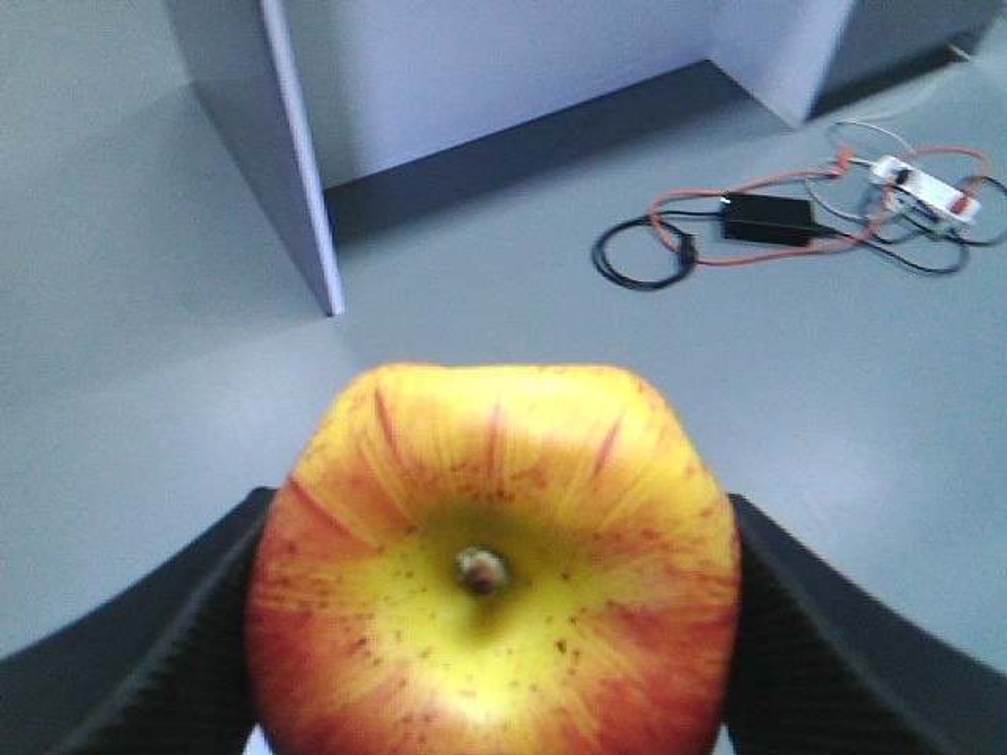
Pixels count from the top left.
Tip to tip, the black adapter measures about 20 cm.
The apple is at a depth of 10 cm.
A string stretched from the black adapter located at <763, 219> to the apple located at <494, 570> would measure 158 cm.
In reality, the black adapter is 10 cm wide.
